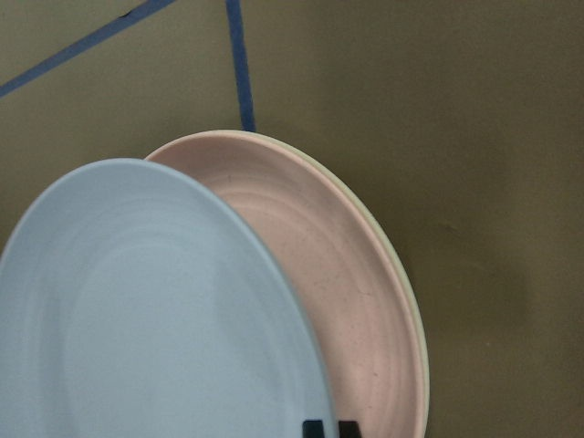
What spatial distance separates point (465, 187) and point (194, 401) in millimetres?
160

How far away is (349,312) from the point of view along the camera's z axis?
202 mm

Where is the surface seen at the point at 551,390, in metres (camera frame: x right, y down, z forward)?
(0.105, 0.070, 0.171)

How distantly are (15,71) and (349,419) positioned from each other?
397mm

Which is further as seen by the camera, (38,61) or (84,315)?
(38,61)

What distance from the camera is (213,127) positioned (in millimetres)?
258

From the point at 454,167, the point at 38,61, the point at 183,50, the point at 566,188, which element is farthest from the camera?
the point at 38,61

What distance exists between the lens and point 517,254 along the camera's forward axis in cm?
17.5

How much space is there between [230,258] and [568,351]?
0.144 m

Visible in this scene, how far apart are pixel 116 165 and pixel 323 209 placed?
9.7 cm

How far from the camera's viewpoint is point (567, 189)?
166 millimetres

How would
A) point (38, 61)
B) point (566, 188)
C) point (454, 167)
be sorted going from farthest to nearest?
point (38, 61) > point (454, 167) > point (566, 188)

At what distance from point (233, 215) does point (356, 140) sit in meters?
0.073

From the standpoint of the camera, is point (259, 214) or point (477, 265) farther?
point (259, 214)

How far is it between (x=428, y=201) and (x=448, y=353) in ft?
0.228

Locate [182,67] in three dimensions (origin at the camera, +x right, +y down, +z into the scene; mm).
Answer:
(-71, -96, 268)

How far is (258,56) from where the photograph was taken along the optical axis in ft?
0.777

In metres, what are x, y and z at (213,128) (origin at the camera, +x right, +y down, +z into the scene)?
(-0.048, -0.055, 0.259)

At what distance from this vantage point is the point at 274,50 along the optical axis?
23.1 centimetres

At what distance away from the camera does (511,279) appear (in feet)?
0.580

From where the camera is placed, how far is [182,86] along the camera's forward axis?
269 mm

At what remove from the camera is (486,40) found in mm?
177

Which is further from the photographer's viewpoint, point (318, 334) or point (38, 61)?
point (38, 61)
